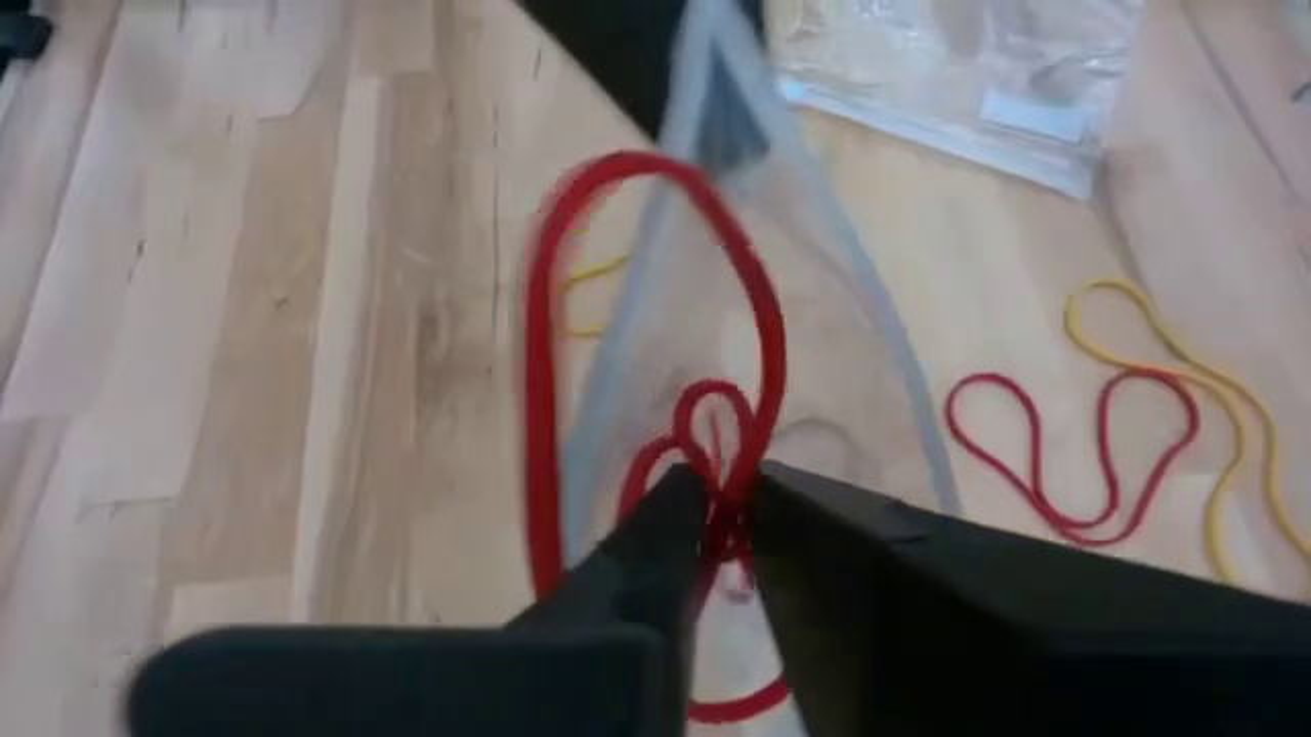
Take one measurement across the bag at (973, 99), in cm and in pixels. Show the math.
Actual size ≈ 15.9 cm
Endpoints: (789, 99), (1115, 99)
Apparent size = 1115 − 789 = 326 px
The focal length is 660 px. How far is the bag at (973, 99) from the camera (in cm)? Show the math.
Depth = focal length × actual size ÷ apparent size = 660 × 15.9 ÷ 326 = 32.2 cm
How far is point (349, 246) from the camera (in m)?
0.301
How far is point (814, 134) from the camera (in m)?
0.319
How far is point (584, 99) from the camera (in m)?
0.332
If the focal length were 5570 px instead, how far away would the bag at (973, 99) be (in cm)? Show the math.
Depth = focal length × actual size ÷ apparent size = 5570 × 15.9 ÷ 326 = 271.7 cm
